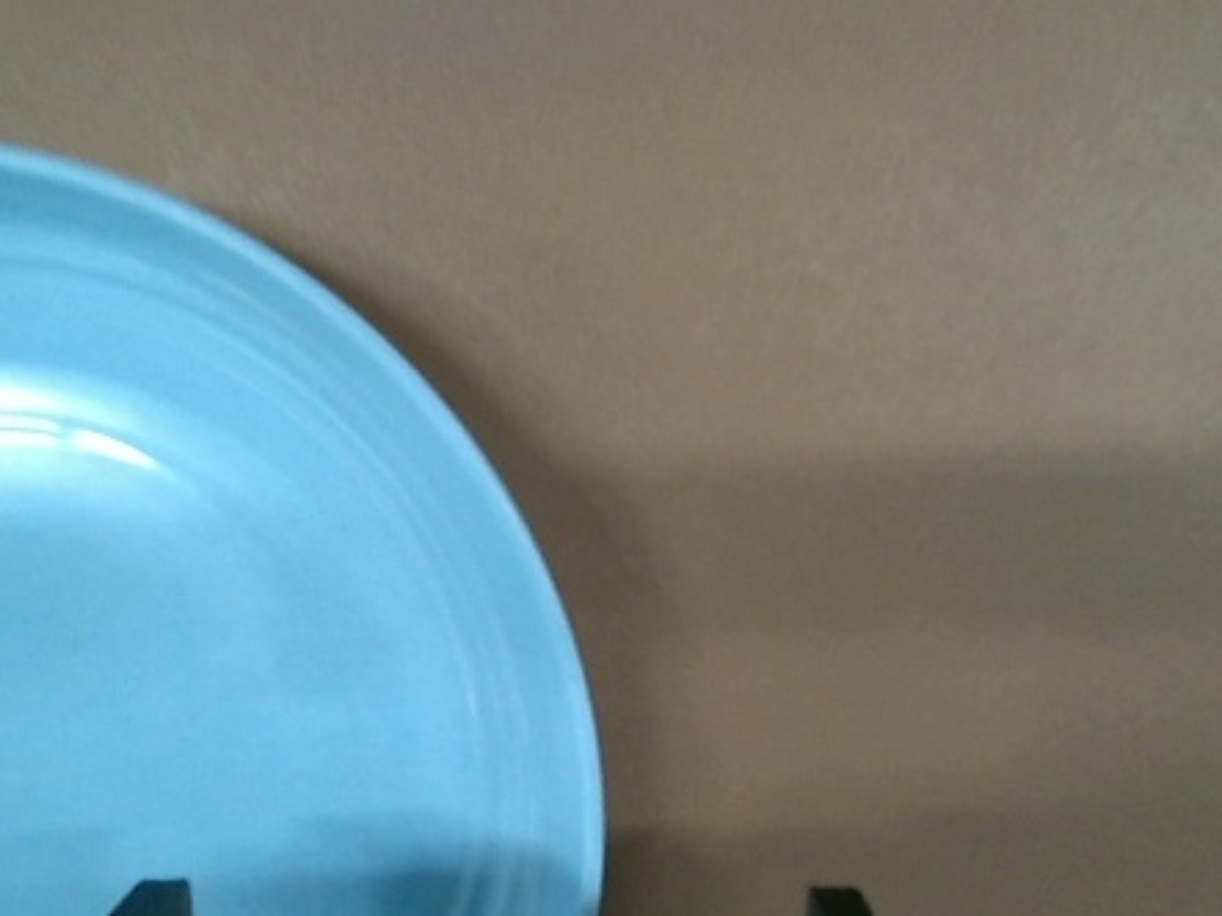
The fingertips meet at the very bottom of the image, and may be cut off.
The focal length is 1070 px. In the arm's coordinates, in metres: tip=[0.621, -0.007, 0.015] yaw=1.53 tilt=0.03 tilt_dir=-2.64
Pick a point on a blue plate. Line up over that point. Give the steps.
Blue plate: pixel (106, 569)
Spot straight below the gripper: (513, 897)
Error right in the picture ≈ -0.064 m
Error up in the picture ≈ 0.052 m
Picture right, in the arm's axes = (cos(yaw), sin(yaw)) = (cos(1.53), sin(1.53)) = (0.041, 0.999)
Picture up, in the arm's axes = (-sin(yaw), cos(yaw)) = (-0.999, 0.041)
Move = error right * picture right + error up * picture up = -0.064 * (0.041, 0.999) + 0.052 * (-0.999, 0.041) = (-0.055, -0.062) m
Target = tip + move = (0.621, -0.007) + (-0.055, -0.062) = (0.566, -0.069) m
Distance to move = sqrt((-0.055)^2 + (-0.062)^2) = 0.083 m
Lined up already (within 0.02 m)? 0.083 >= 0.02, so no
